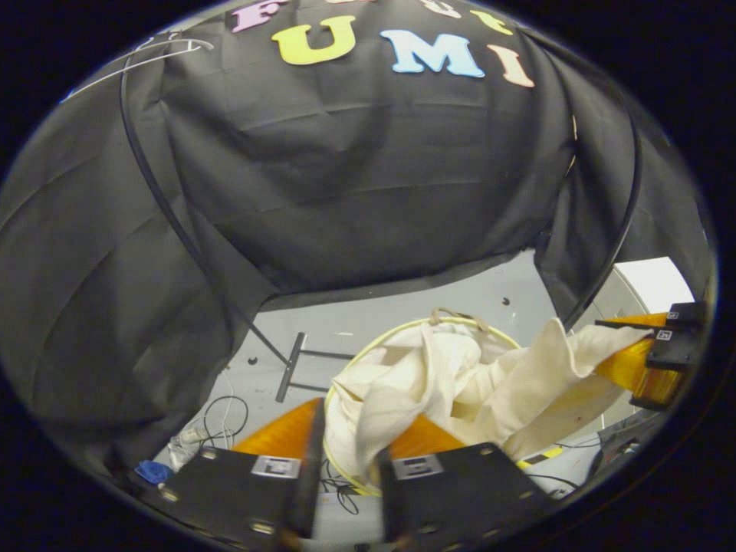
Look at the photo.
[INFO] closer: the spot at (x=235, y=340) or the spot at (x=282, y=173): The spot at (x=282, y=173)
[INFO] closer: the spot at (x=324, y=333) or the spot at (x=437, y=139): The spot at (x=437, y=139)
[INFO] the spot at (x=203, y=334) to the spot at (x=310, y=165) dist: 32.9 in
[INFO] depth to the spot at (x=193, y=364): 29.2 in
